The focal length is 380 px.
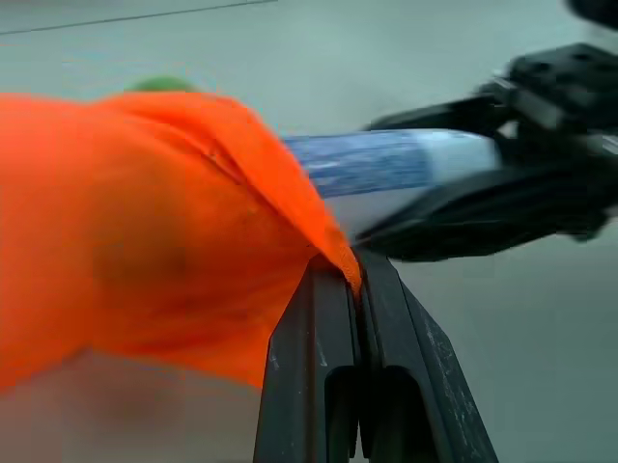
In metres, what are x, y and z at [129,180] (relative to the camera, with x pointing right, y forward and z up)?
(-0.041, 0.088, 0.012)

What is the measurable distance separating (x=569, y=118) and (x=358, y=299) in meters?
0.102

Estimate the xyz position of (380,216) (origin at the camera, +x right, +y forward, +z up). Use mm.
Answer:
(22, 117, 5)

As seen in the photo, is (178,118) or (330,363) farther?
(178,118)

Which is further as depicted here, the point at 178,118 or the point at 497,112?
the point at 497,112

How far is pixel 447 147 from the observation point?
127 mm

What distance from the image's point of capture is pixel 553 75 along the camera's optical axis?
12.8 centimetres

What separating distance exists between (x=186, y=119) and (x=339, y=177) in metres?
0.044

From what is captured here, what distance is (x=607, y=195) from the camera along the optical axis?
12.8 centimetres

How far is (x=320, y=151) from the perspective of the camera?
0.108 meters

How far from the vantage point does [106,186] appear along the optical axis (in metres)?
0.088

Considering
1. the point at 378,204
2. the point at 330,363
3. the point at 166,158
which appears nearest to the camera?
the point at 330,363

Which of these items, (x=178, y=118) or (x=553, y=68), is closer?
(x=178, y=118)

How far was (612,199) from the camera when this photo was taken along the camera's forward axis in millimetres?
129

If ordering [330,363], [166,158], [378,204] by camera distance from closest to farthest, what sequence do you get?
[330,363]
[166,158]
[378,204]

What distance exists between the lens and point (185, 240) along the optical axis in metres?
0.089

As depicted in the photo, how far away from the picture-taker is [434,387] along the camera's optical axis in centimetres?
5.9

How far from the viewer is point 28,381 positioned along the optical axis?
0.388 feet

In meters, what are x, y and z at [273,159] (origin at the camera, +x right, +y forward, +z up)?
(-0.008, 0.085, 0.016)

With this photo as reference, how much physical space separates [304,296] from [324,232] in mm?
15

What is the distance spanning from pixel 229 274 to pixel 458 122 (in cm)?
10.8

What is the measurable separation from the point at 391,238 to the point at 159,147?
7.0 centimetres
